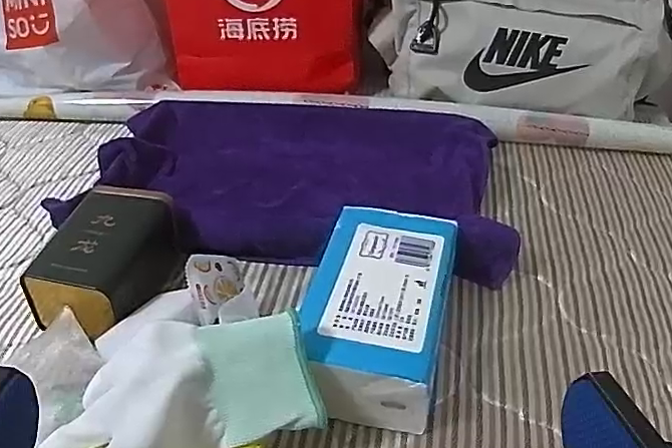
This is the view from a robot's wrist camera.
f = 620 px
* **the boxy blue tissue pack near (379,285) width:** 3.5 inches
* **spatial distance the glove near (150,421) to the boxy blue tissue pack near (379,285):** 6.7 inches
